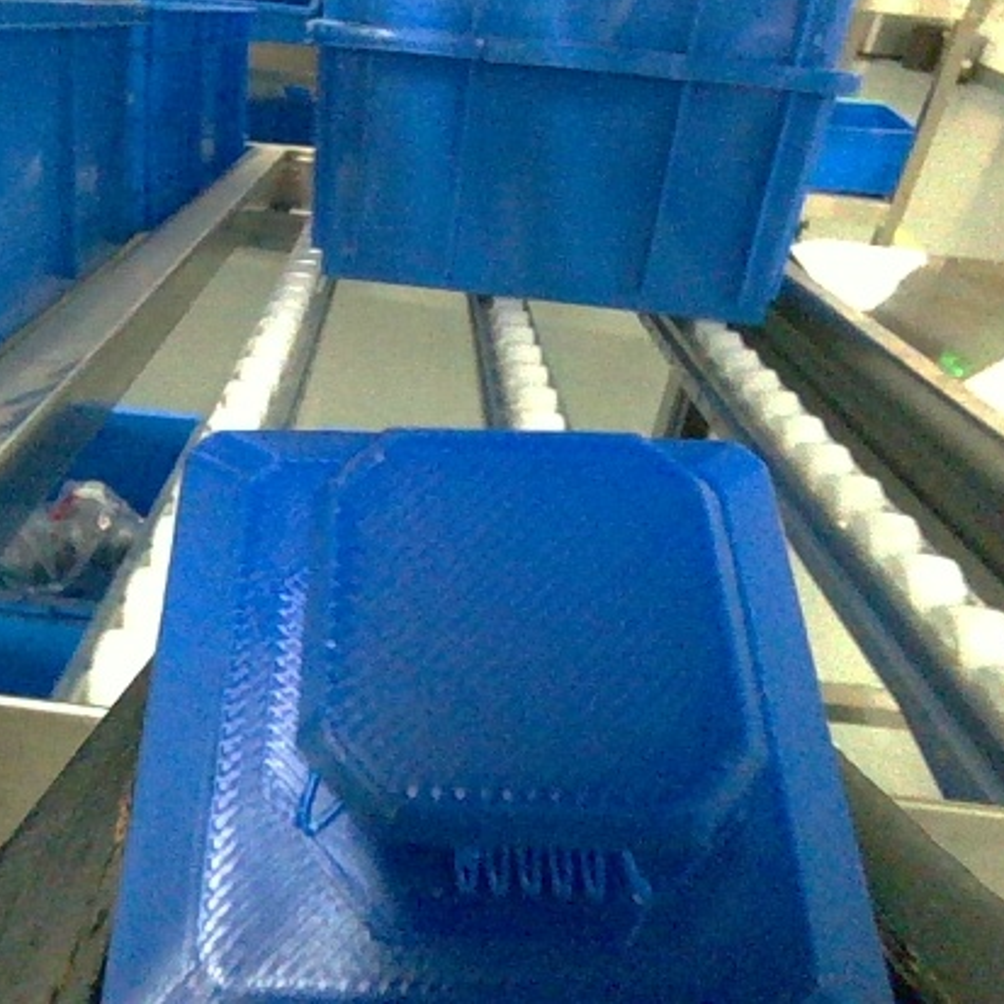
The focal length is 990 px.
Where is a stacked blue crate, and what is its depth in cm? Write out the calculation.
Location: (594, 81)
Endpoints: (312, 25), (851, 83)
Apparent size = √((851 - 312)² + (83 - 25)²) = 542 px
True size ≈ 33.7 cm
Distance from the camera = focal length × true size / apparent size = 990 × 33.7 / 542 = 61.6 cm
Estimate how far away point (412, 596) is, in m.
0.066
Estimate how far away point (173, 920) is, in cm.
5.9
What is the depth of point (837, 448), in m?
0.501
